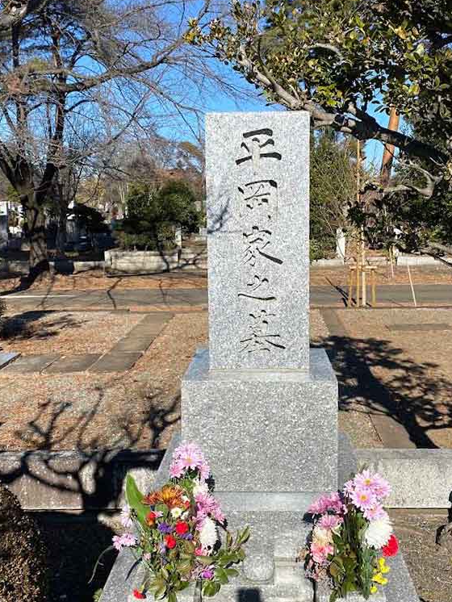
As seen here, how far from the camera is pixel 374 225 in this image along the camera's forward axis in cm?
435

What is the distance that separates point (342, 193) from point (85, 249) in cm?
1726

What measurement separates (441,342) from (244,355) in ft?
24.8

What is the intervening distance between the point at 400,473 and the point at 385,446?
4.09ft

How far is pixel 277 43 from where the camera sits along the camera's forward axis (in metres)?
10.5

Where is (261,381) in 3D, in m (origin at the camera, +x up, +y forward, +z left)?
(-0.49, 3.40, -0.22)

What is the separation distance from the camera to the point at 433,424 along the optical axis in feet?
20.7

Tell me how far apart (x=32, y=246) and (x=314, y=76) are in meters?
16.7

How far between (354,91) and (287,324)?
1.68 meters

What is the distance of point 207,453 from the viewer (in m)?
3.43

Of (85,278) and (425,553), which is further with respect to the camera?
(85,278)

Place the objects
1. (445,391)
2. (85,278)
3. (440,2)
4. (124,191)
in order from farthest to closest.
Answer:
(124,191) → (85,278) → (445,391) → (440,2)

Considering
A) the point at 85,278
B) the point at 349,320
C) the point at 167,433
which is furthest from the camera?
the point at 85,278

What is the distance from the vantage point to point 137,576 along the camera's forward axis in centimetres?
287

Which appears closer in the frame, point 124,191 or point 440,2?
point 440,2

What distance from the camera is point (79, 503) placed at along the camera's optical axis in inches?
185

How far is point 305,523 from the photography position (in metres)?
3.17

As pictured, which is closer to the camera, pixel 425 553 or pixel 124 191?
pixel 425 553

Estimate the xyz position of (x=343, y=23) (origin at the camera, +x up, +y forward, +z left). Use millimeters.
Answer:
(1872, 3675, -792)

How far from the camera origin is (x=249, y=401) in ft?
11.1

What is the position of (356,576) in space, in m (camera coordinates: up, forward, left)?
(-1.27, 2.58, -0.60)

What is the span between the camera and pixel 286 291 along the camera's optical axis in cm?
353

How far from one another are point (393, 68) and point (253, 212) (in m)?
1.24
